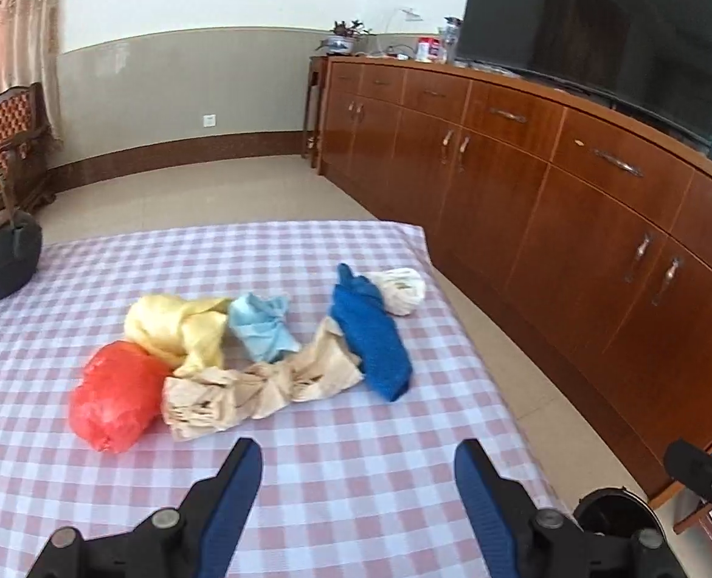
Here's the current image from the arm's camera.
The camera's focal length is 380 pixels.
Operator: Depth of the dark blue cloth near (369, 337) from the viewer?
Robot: approx. 28.1 cm
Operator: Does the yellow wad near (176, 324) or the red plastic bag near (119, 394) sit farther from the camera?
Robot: the yellow wad
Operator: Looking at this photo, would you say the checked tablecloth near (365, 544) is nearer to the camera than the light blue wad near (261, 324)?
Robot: yes
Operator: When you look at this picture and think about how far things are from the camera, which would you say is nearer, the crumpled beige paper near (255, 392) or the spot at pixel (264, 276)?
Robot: the crumpled beige paper near (255, 392)
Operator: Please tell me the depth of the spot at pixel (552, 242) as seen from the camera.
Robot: approx. 91.2 cm
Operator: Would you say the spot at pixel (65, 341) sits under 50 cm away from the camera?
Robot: yes
